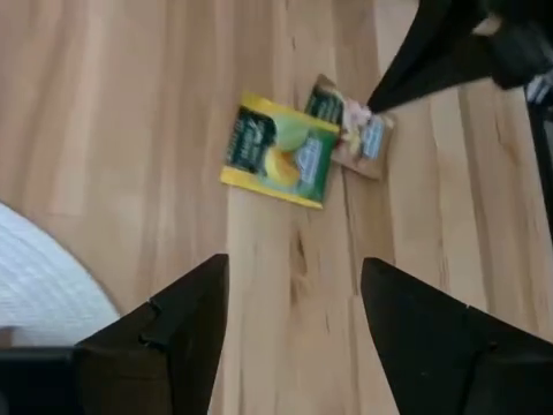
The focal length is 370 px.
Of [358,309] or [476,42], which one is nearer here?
[476,42]

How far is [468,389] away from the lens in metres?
0.06

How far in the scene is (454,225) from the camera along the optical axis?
32.2 centimetres

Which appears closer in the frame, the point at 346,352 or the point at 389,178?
the point at 346,352

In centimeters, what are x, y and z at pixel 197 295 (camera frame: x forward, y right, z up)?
(7.6, -1.6, -1.8)

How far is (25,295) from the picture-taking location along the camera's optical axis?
196 millimetres

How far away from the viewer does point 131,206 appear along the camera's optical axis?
0.23 metres

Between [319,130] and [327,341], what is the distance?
0.15 metres

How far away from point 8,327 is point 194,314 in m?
0.18

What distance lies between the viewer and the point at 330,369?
25.0 cm

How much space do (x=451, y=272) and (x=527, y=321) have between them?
3.55 inches

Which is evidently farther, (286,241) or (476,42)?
(286,241)

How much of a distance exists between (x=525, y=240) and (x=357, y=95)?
0.691 ft

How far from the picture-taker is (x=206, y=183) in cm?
24.9

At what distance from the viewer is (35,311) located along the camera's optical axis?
0.20 m

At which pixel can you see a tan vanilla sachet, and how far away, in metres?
(363, 129), 0.304 metres

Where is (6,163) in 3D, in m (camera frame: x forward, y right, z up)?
(0.208, -0.154, 0.025)

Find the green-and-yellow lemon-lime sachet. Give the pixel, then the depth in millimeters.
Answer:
(279,150), 267 millimeters

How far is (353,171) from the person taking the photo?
0.30 metres
